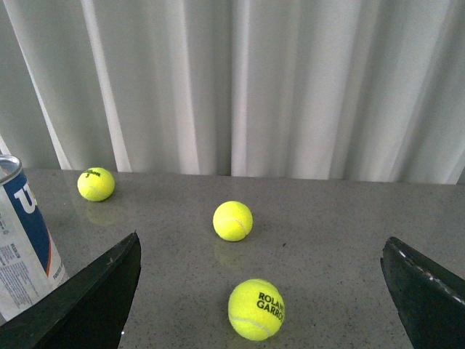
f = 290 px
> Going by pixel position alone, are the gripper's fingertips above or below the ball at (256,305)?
above
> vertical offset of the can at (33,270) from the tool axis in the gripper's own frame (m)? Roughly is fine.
down by 0.16
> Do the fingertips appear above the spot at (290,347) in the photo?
yes
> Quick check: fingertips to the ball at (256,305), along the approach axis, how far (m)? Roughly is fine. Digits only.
0.13
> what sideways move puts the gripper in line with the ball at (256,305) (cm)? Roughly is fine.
right by 2
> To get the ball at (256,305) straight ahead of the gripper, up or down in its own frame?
down
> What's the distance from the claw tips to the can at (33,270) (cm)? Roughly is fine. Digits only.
30
